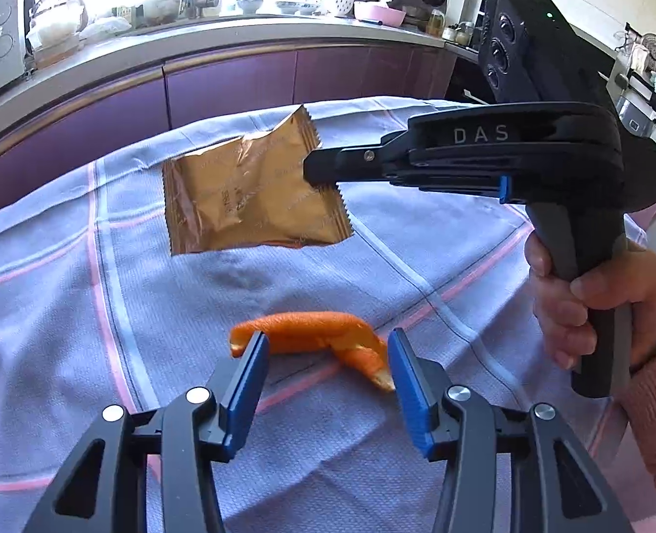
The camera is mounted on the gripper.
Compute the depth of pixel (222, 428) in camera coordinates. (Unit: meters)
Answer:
Roughly 0.067 meters.
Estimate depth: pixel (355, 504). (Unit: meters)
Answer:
Roughly 0.095 meters.
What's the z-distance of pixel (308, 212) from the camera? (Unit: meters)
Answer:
Roughly 0.150 meters.
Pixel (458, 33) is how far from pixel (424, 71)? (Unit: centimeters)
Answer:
Roughly 56.7 centimeters.
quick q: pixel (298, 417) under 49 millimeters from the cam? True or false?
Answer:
False.
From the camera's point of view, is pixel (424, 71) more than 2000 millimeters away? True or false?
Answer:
False.
